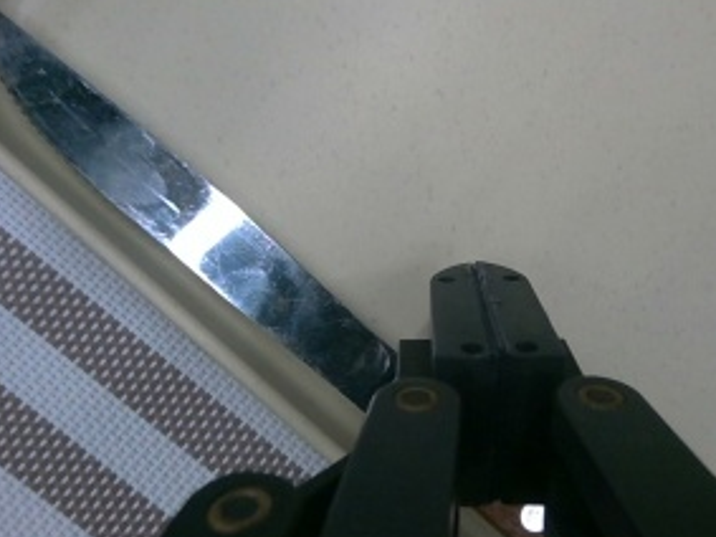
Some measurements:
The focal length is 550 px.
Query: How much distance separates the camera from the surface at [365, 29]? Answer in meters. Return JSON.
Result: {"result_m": 0.128}
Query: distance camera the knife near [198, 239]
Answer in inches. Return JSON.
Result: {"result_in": 4.8}
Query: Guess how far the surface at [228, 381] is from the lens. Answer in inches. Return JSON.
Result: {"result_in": 4.7}
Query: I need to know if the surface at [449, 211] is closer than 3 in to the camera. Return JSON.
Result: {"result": false}
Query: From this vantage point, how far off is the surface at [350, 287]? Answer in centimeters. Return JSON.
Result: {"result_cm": 12.2}
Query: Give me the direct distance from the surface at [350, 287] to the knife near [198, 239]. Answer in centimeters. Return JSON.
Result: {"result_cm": 3.3}
